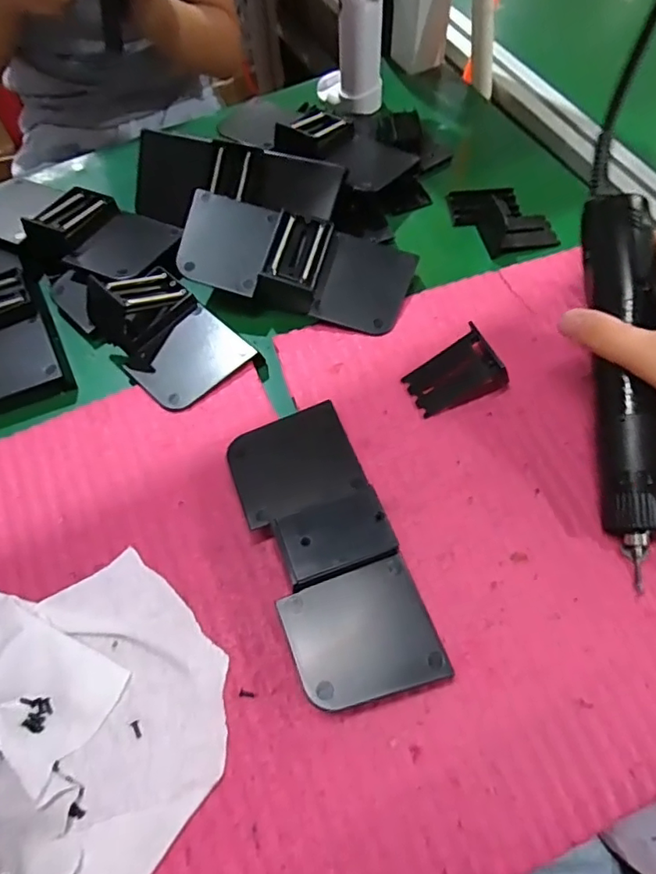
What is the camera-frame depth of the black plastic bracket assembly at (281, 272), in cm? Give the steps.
Opposite edges: (185, 226), (408, 294)
Real size across the line of sight: about 16.7 cm
Size in pixels = sqrt((408 - 185)^2 + (294 - 226)^2) = 233 px
Focal length: about 570 px
Depth = focal length * real size / size in pixels = 570 * 16.7 / 233 = 40.9 cm
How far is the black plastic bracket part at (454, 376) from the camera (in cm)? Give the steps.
Opposite edges: (417, 407), (493, 351)
Real size across the line of sight: about 6.0 cm
Size in pixels = sqrt((493 - 417)^2 + (407 - 351)^2) = 94 px
Depth = focal length * real size / size in pixels = 570 * 6.0 / 94 = 36.4 cm
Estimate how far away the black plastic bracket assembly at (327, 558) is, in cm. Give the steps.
Opposite edges: (274, 421), (385, 696)
Real size across the line of sight: about 16.1 cm
Size in pixels = sqrt((385 - 274)^2 + (696 - 421)^2) = 297 px
Depth = focal length * real size / size in pixels = 570 * 16.1 / 297 = 30.9 cm
